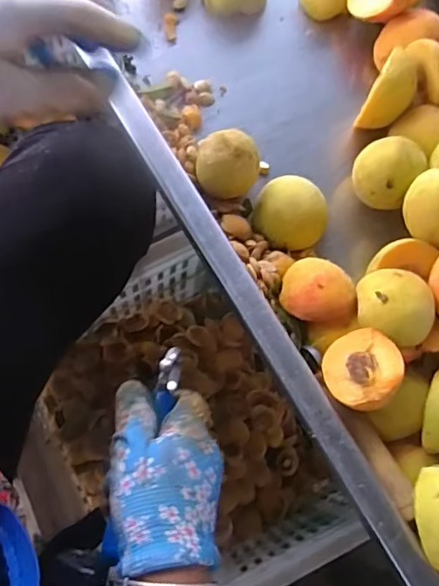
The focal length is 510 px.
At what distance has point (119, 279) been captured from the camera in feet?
1.529

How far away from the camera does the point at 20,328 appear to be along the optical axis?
42.6cm

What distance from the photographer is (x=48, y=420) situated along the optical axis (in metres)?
0.578

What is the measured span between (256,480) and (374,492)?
0.319 meters

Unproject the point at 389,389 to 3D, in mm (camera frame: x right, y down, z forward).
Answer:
(108, 66, 339)

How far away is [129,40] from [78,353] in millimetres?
391

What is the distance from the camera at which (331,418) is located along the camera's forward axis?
346 millimetres

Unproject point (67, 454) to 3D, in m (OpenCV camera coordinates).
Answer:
(-0.180, 0.191, 0.562)

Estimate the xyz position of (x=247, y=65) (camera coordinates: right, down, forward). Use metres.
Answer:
(0.021, -0.211, 0.508)

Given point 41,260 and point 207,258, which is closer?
point 207,258

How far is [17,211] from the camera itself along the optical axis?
0.407 m

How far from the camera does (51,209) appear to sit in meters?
0.414

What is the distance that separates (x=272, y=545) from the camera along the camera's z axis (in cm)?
55.5

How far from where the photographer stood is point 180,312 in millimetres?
685

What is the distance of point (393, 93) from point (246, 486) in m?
0.454

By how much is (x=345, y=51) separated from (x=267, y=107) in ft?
0.333

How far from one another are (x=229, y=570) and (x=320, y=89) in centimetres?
49.9

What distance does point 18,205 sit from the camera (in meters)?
0.407

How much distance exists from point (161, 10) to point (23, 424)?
409 millimetres
